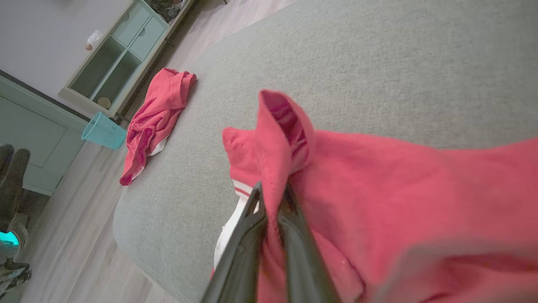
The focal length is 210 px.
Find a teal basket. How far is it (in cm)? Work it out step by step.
Pixel: (103, 132)
Edges: (101, 145), (109, 117)
Size in the image = √((109 − 101)² + (145 − 117)²) = 29 px
Actual size ≈ 22.6 cm
Depth = focal length × actual size / size in the image = 210 × 22.6 / 29 = 163.7 cm
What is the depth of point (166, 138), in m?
0.350
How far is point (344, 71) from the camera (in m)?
0.195
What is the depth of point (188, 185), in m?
0.265
